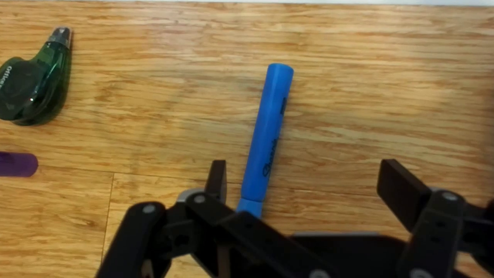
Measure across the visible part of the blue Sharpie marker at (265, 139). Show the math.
Actual span ≈ 1.6 cm
Endpoints: (252, 136), (277, 142)
Apparent span = √((277 − 252)² + (142 − 136)²) = 26 px
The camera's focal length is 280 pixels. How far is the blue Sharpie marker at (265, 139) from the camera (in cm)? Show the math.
Distance from the camera = focal length × actual span ÷ apparent span = 280 × 1.6 ÷ 26 = 17.2 cm
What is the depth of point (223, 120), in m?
0.21
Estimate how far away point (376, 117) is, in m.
0.19
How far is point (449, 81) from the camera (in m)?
0.19
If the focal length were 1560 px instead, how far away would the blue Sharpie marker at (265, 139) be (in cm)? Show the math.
Distance from the camera = focal length × actual span ÷ apparent span = 1560 × 1.6 ÷ 26 = 96.0 cm
